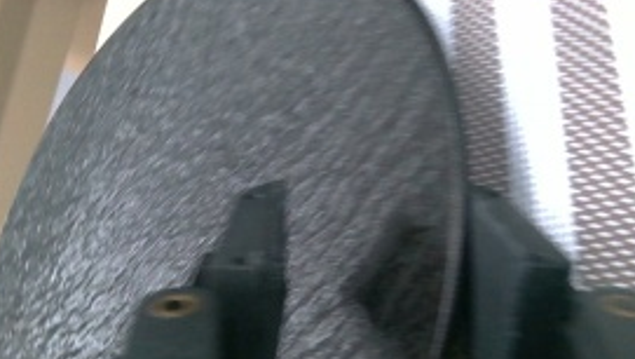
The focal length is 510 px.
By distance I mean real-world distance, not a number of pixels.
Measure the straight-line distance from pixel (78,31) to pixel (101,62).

Pixel (78,31) and pixel (101,62) are 133.6 cm apart.

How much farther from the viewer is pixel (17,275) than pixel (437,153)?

The distance from the camera to pixel (17,275) exceeds that to pixel (437,153) by 10.8 cm.

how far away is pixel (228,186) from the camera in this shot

Pixel (228,186) sits 15.2 cm from the camera.

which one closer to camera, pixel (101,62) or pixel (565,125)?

Of pixel (101,62) and pixel (565,125), nearest the camera position is pixel (565,125).

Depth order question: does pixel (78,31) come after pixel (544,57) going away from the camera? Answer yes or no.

yes

